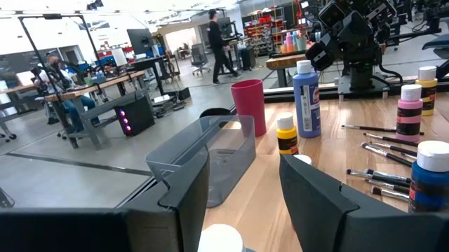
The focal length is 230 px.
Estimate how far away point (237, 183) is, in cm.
39.9
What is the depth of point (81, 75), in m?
2.939
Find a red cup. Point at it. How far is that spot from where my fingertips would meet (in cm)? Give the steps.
Where the fingertips would meet: at (247, 167), depth ≈ 11.0 cm
Red cup: at (247, 89), depth ≈ 50.9 cm
Forward = object depth - fingertip depth = 50.9 - 11.0 = 39.9 cm
Right of the fingertips ≈ 3.7 cm
Down from the fingertips ≈ -10.5 cm
Total distance = √(forward² + right² + down²) = √(39.9² + 3.7² + (-10.5)²) = 41.4 cm
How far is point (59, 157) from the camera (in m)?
3.209
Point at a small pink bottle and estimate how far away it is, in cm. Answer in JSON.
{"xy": [407, 122], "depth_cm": 39.6}
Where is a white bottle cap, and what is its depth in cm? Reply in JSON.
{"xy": [426, 71], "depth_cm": 44.8}
